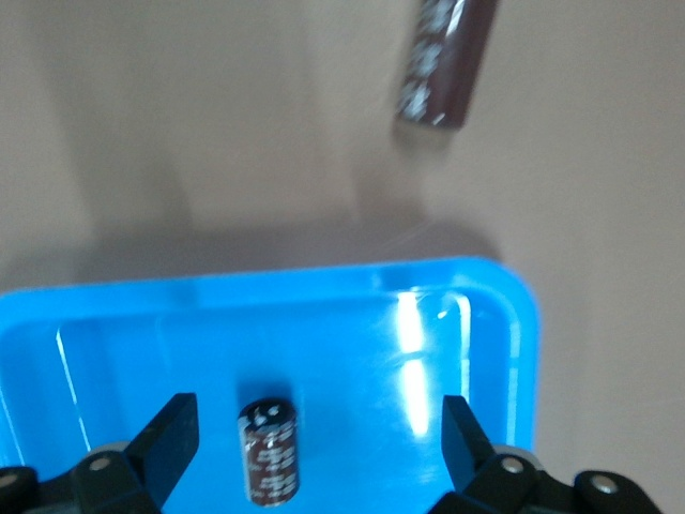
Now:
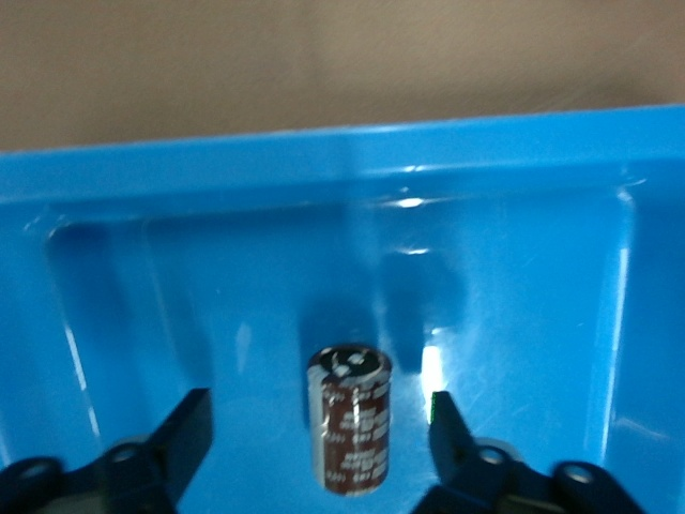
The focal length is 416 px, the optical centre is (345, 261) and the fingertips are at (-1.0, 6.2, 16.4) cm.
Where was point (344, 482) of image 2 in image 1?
[262, 497]
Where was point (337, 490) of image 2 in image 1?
[259, 503]
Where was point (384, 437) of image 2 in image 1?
[292, 465]
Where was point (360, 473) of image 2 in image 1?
[273, 491]
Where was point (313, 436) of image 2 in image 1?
[242, 465]
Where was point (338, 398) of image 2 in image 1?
[255, 441]
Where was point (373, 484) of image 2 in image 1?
[285, 498]
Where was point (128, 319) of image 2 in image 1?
[114, 373]
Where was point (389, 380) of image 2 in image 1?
[294, 426]
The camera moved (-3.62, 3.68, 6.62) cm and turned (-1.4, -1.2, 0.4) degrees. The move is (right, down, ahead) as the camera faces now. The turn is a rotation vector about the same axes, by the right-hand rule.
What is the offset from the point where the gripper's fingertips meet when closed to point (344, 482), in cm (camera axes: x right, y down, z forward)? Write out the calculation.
Same point in image 1: (262, 497)
Lens distortion: small
With the camera's turn undone = (262, 497) rotated by (1.4, 1.2, -0.4) degrees = (274, 483)
Shift in x = 274 - 344 = -70 px
Pixels from centre = 274 - 345 = -71 px
Depth = (focal length * move right - pixels from centre * move ahead) / shift = (416 * (-3.62) - (-71) * 6.62) / (-70) = (-1505.92 - (-470.02)) / (-70) = -1035.9 / (-70) = 14.8 cm
Right of the camera = (x - centre x) * depth / focal length = (344 - 345) * 14.8 / 416 = 0.0 cm
Down from the camera = (y - centre y) * depth / focal length = (482 - 261) * 14.8 / 416 = 7.9 cm
Offset = (right, down, depth) - fingertips = (0.0, 7.9, 14.8) - (-1.0, 6.2, 16.4) = (1.0, 1.7, -1.6) cm
Is that point where the fingertips would close? maybe
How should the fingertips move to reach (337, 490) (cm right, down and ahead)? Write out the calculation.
Same point in image 1: (259, 503)
Lens distortion: small
With the camera's turn undone = (259, 503) rotated by (1.4, 1.2, -0.4) degrees = (271, 489)
Shift in x = 271 - 337 = -66 px
Pixels from centre = 271 - 345 = -74 px
Depth = (focal length * move right - pixels from centre * move ahead) / shift = (416 * (-3.62) - (-74) * 6.62) / (-66) = (-1505.92 - (-489.88)) / (-66) = -1016.04 / (-66) = 15.4 cm
Right of the camera = (x - centre x) * depth / focal length = (337 - 345) * 15.4 / 416 = -0.3 cm
Down from the camera = (y - centre y) * depth / focal length = (490 - 261) * 15.4 / 416 = 8.5 cm
Offset = (right, down, depth) - fingertips = (-0.3, 8.5, 15.4) - (-1.0, 6.2, 16.4) = (0.7, 2.3, -1.0) cm
Is that point where the fingertips would close? no
